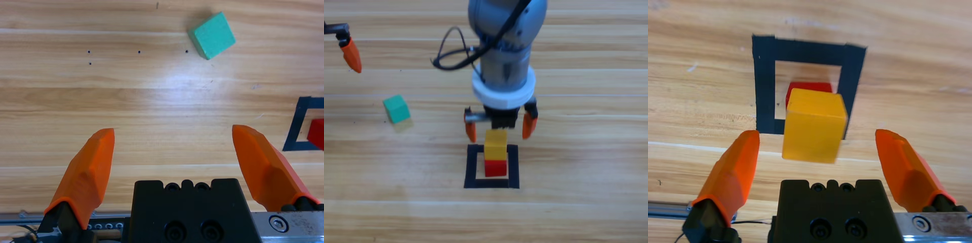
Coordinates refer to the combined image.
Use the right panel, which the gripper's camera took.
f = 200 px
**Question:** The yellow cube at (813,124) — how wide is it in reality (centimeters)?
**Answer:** 3.8

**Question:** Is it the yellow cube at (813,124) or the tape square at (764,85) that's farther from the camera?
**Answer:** tape square

